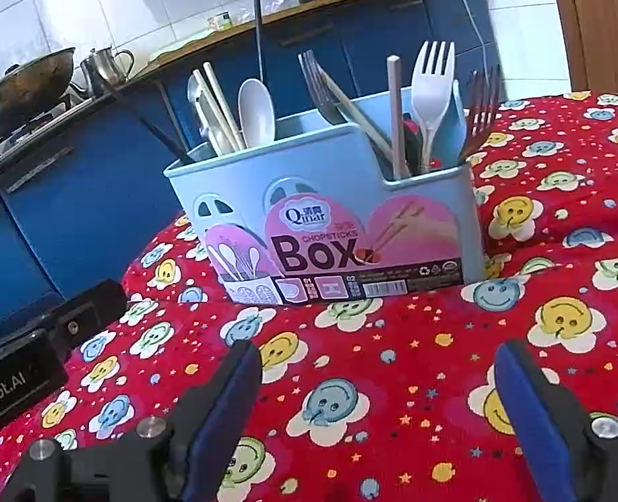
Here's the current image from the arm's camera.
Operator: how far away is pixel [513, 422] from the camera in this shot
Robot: 91 millimeters
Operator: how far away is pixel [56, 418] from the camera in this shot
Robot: 261 millimeters
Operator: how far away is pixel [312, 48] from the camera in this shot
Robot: 906 millimeters
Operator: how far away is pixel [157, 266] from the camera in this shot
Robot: 411 millimeters
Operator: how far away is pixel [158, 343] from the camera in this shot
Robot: 295 millimeters
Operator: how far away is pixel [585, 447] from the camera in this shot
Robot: 62 millimeters
